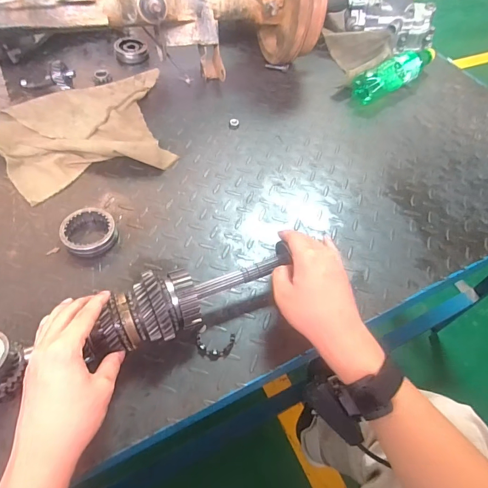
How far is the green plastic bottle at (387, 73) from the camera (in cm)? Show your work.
Edges: (351, 96), (435, 51)
Real size ≈ 20.1 cm
Apparent size = √((435 - 351)² + (96 - 51)²) = 95 px
Focal length ≈ 360 px
Depth = focal length · real size / apparent size = 360 · 20.1 / 95 = 76.2 cm
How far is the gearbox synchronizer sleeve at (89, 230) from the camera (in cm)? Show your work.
Edges: (58, 233), (117, 233)
Real size ≈ 8.1 cm
Apparent size = 117 - 58 = 59 px
Depth = focal length · real size / apparent size = 360 · 8.1 / 59 = 49.4 cm
